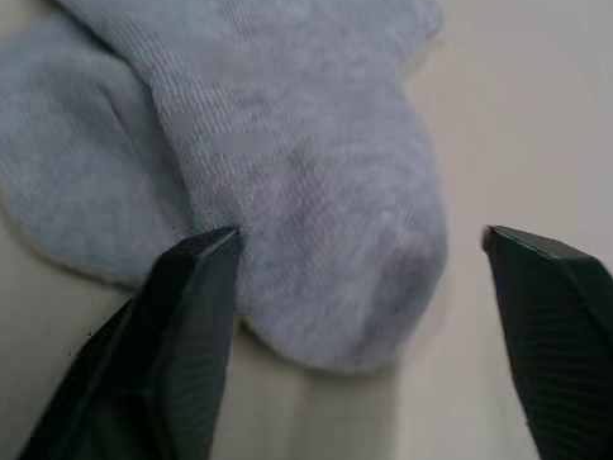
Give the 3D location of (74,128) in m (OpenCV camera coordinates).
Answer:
(-0.053, -0.023, 0.115)

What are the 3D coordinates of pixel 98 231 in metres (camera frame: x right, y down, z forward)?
(-0.043, 0.000, 0.104)

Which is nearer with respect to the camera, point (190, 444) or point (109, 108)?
point (190, 444)

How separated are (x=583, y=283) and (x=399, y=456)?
57 millimetres

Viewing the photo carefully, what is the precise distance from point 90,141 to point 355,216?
0.204 feet

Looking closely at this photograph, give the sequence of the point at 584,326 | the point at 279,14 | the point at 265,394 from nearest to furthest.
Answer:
the point at 584,326 < the point at 265,394 < the point at 279,14

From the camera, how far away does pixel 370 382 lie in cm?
10.8

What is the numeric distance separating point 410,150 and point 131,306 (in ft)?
0.258

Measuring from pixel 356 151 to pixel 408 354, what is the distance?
48 mm

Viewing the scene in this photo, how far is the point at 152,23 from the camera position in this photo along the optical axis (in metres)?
0.127

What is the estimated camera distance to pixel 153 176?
11.2 centimetres

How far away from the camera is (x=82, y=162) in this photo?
0.366ft

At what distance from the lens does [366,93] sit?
139 mm

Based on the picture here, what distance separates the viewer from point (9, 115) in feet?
0.368

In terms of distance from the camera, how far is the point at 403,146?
0.124m

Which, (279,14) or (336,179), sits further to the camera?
(279,14)

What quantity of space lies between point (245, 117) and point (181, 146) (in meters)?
0.015

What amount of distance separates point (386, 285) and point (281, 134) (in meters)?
0.040

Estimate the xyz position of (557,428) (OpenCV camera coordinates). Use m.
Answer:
(0.036, 0.029, 0.069)

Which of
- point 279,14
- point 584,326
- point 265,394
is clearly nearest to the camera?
point 584,326

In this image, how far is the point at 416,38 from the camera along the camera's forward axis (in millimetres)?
172

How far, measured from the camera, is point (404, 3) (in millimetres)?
181

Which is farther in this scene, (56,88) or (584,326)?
(56,88)
